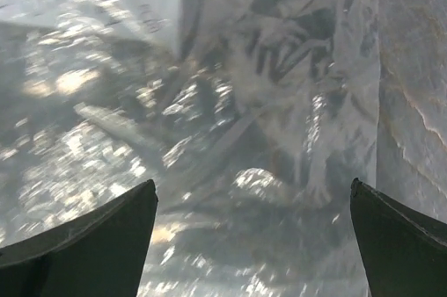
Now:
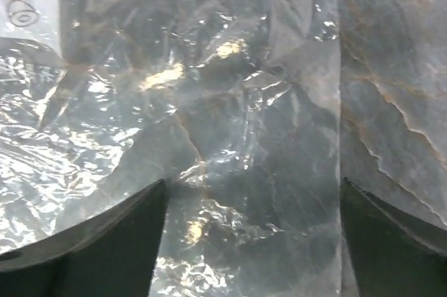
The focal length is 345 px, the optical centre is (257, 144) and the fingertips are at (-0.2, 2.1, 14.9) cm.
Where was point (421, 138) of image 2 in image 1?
[434, 135]
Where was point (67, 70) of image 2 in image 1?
[182, 70]
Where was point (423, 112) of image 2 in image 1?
[437, 115]
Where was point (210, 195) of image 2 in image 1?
[278, 175]
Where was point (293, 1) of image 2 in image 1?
[350, 27]
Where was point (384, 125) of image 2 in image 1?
[409, 124]
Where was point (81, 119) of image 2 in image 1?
[187, 111]
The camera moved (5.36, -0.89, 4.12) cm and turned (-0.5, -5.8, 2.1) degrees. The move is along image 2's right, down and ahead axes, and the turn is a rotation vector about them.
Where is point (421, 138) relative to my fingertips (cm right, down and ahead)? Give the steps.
In image 1: (434, 135)
Lens distortion: small
Corrected for the turn = (434, 135) rotated by (0.5, 5.8, -2.1) degrees = (480, 124)
Disparity in x = 480 - 421 = 59 px
Pixels from centre = 480 - 257 = 223 px
Depth = (focal length × move right - pixels from centre × move ahead) / disparity = (345 × 5.36 - 223 × 4.12) / 59 = (1849.2 - 918.76) / 59 = 930.44 / 59 = 15.8 cm
Right of the camera = (x - centre x) × depth / focal length = (421 - 257) × 15.8 / 345 = 7.5 cm
Down from the camera = (y - centre y) × depth / focal length = (138 - 144) × 15.8 / 345 = -0.3 cm
From the fingertips = (right, down, depth) - fingertips = (7.5, -0.3, 15.8) - (-0.2, 2.1, 14.9) = (7.7, -2.4, 0.9) cm
Would closing now pinch that exact spot? no
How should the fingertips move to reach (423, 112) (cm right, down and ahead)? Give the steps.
In image 1: (437, 115)
Lens distortion: small
Corrected for the turn = (437, 115) rotated by (0.5, 5.8, -2.1) degrees = (483, 102)
Disparity in x = 483 - 423 = 60 px
Pixels from centre = 483 - 257 = 226 px
Depth = (focal length × move right - pixels from centre × move ahead) / disparity = (345 × 5.36 - 226 × 4.12) / 60 = (1849.2 - 931.12) / 60 = 918.08 / 60 = 15.3 cm
Right of the camera = (x - centre x) × depth / focal length = (423 - 257) × 15.3 / 345 = 7.4 cm
Down from the camera = (y - centre y) × depth / focal length = (112 - 144) × 15.3 / 345 = -1.4 cm
From the fingertips = (right, down, depth) - fingertips = (7.4, -1.4, 15.3) - (-0.2, 2.1, 14.9) = (7.6, -3.5, 0.4) cm
Would closing now pinch that exact spot? no
